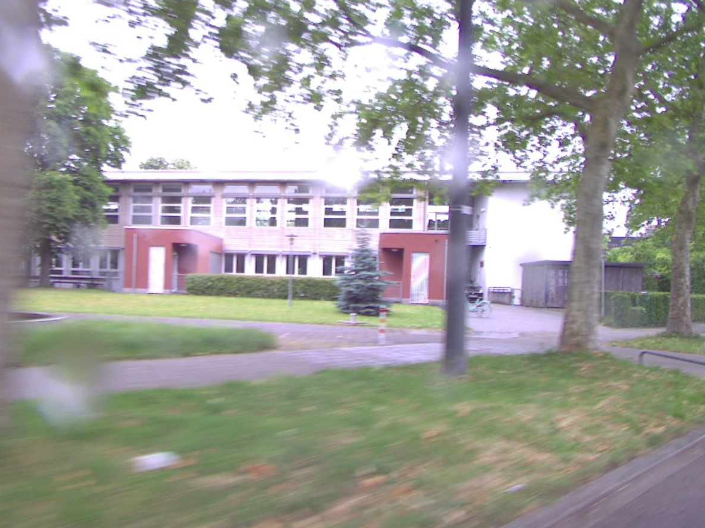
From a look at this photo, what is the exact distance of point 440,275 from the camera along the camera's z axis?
34.1 metres

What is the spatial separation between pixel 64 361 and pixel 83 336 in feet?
4.56

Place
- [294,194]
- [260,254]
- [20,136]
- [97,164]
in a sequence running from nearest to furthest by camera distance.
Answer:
[20,136], [97,164], [294,194], [260,254]

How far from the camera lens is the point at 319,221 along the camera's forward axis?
42.3 meters

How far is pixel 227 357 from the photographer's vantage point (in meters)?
10.2

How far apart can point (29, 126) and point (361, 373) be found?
605 centimetres

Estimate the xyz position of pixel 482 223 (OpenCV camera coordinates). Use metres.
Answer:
(8.93, -2.72, 43.96)

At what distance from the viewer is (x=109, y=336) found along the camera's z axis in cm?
1025

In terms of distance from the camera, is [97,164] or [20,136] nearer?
[20,136]

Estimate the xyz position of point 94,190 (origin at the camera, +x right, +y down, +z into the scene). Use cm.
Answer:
(-1612, -452, 3531)

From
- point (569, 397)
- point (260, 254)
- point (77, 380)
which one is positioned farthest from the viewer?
point (260, 254)

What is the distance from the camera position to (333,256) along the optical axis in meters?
42.3

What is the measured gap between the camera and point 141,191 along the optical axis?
42.7 m

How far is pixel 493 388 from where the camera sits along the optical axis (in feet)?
27.1

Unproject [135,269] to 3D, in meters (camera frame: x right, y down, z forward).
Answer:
(-13.20, 0.32, 34.70)

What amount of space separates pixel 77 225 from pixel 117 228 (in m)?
7.81

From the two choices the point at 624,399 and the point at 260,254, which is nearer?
the point at 624,399

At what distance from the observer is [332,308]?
86.7ft

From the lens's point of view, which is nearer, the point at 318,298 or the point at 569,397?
the point at 569,397

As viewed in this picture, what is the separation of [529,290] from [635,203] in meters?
10.5

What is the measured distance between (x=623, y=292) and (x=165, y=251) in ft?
78.3

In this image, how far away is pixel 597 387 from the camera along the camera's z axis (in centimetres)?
897

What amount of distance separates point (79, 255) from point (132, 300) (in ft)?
54.3
